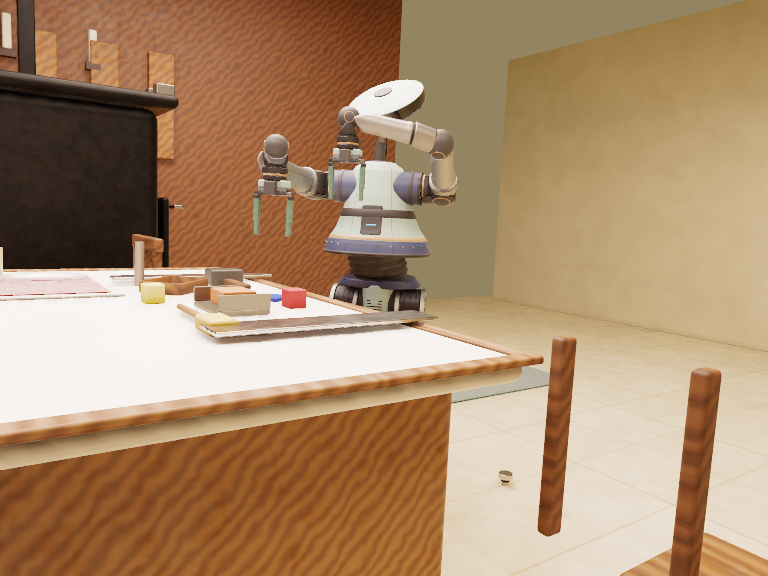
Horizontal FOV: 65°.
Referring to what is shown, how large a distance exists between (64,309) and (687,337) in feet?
19.370

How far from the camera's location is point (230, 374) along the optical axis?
0.899 m

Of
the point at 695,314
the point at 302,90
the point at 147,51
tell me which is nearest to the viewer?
the point at 147,51

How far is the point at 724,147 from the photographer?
18.415 feet

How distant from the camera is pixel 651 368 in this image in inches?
178.36

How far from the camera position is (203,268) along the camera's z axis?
8.000 feet

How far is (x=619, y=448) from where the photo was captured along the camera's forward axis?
2.856 meters

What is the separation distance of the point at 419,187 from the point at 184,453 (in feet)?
4.502

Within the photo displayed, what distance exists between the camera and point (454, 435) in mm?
2928

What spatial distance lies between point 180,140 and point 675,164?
4.711 m

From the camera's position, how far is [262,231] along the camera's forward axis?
497.7 centimetres

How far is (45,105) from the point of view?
2814 millimetres

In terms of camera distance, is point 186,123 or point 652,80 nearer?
point 186,123

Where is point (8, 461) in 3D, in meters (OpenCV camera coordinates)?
(-0.405, 0.187, 0.645)

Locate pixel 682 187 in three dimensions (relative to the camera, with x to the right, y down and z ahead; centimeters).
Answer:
(297.4, -100.1, 595.3)

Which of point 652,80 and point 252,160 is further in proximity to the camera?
point 652,80

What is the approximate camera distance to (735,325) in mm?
5580

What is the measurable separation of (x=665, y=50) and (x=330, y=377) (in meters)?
6.447

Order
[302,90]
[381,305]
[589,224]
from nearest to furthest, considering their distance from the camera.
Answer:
1. [381,305]
2. [302,90]
3. [589,224]

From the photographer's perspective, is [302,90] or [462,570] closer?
[462,570]

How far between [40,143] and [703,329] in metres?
5.712

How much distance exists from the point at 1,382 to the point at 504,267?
24.511ft

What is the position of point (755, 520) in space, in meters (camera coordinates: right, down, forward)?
(1.368, 0.856, 2.200)
